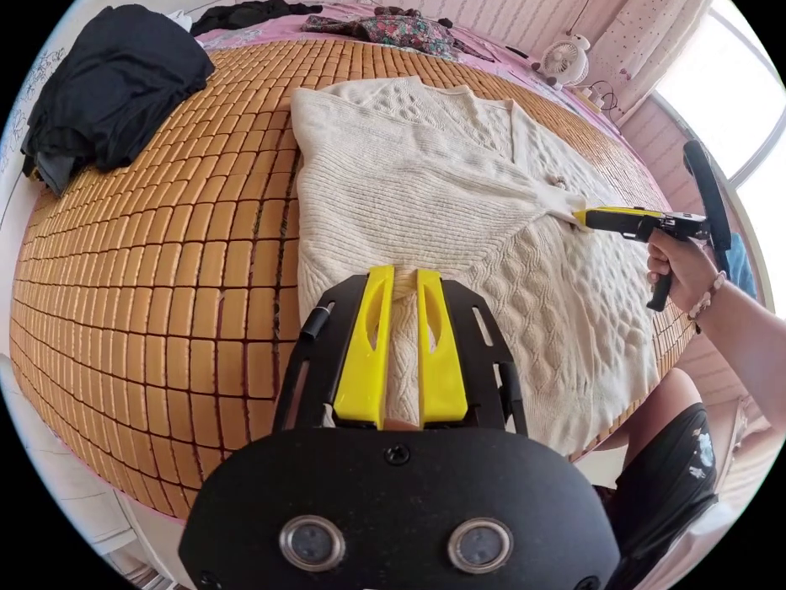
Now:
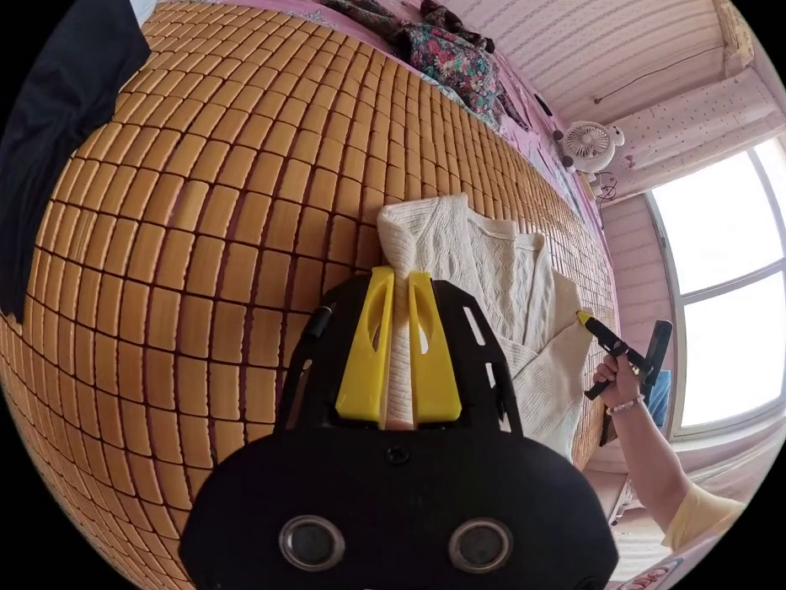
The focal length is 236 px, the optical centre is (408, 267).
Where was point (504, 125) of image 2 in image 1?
[462, 58]
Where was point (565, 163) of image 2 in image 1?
[550, 83]
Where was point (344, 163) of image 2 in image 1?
[336, 75]
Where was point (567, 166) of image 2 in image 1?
[552, 84]
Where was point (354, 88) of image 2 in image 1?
[336, 56]
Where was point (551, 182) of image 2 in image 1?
[534, 91]
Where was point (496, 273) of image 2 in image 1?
[461, 108]
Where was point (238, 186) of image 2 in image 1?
[283, 87]
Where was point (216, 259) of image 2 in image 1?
[273, 104]
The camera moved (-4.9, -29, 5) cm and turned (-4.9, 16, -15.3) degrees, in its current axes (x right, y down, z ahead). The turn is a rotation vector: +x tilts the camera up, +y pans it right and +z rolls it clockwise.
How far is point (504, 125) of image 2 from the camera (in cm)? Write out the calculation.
Same point in image 1: (462, 58)
Lens distortion: too large to triangulate
Depth ≈ 49.2 cm
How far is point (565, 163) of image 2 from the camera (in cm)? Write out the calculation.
Same point in image 1: (550, 83)
Lens distortion: too large to triangulate
Depth ≈ 82.6 cm
